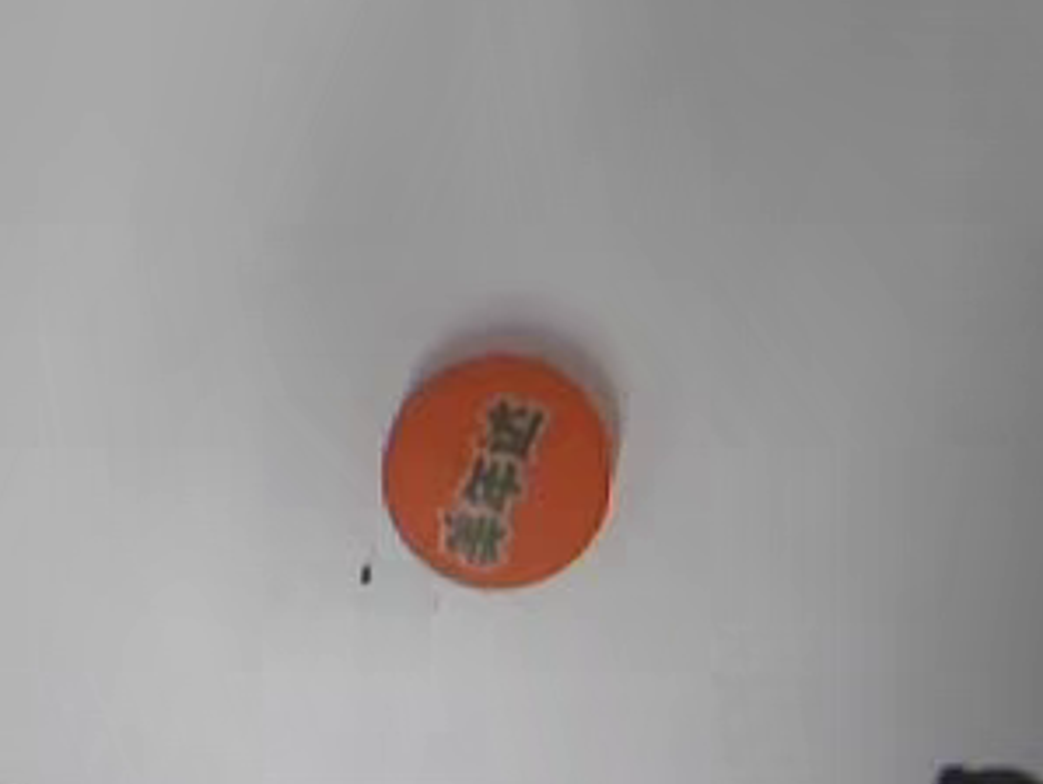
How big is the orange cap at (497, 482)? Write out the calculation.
Physical span ≈ 2.8 cm
Endpoints: (497, 355), (497, 586)
Apparent span = 586 - 355 = 231 px
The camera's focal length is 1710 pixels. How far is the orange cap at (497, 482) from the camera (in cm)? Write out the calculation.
Depth = focal length × physical span / apparent span = 1710 × 2.8 / 231 = 20.7 cm
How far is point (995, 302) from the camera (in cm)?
21.2
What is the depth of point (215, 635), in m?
0.227
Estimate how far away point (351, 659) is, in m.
0.227
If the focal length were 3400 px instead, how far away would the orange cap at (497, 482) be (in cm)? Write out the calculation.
Depth = focal length × physical span / apparent span = 3400 × 2.8 / 231 = 41.2 cm
